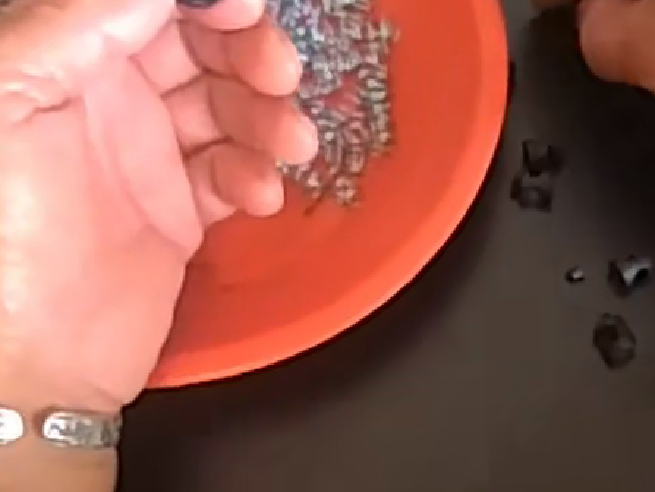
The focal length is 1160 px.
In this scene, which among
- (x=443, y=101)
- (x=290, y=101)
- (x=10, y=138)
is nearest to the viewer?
(x=10, y=138)

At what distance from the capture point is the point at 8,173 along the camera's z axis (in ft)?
0.831

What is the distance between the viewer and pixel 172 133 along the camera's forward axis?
31.5 cm

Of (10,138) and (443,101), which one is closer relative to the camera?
(10,138)

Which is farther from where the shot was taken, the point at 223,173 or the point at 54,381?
the point at 223,173

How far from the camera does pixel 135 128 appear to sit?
1.003 ft

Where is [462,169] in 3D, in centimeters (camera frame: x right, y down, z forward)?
(3.9, -2.2, 33.2)

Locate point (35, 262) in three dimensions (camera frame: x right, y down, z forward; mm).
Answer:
(-62, 4, 257)

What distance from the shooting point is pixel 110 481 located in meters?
0.288

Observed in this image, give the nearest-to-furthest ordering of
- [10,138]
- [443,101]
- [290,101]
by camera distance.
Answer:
[10,138], [290,101], [443,101]

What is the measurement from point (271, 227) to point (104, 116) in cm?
7.2

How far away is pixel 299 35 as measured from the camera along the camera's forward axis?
14.66 inches

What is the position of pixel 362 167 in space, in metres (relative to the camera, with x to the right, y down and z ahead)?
(0.011, -0.024, 0.356)

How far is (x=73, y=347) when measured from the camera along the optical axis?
26.8 centimetres

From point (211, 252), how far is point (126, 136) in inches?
2.34

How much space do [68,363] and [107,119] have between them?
0.067m

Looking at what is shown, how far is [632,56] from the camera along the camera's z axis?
0.311 m

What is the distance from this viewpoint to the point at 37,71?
10.17 inches

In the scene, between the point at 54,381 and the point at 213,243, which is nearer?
the point at 54,381

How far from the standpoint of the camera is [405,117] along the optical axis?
0.360 m

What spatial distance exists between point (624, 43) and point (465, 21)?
59 millimetres

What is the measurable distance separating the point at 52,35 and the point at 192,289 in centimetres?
10.5

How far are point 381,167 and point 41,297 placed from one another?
0.129 metres
